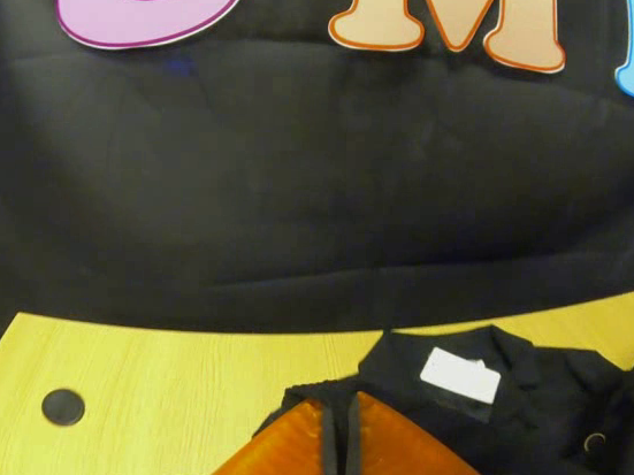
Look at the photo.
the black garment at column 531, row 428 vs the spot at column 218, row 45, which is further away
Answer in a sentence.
Out of the black garment at column 531, row 428 and the spot at column 218, row 45, the one further from the camera is the spot at column 218, row 45.

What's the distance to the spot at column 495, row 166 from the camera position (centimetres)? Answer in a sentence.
The spot at column 495, row 166 appears at a camera distance of 45.2 cm.

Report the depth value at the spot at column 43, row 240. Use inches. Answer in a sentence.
The estimated depth of the spot at column 43, row 240 from the camera is 18.7 in.

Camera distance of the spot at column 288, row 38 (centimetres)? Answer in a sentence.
In camera coordinates, the spot at column 288, row 38 has a depth of 34.2 cm.

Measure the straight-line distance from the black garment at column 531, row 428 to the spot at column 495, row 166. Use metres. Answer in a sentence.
The actual distance between the black garment at column 531, row 428 and the spot at column 495, row 166 is close to 0.381 m.

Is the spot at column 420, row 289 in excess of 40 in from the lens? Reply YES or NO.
NO.

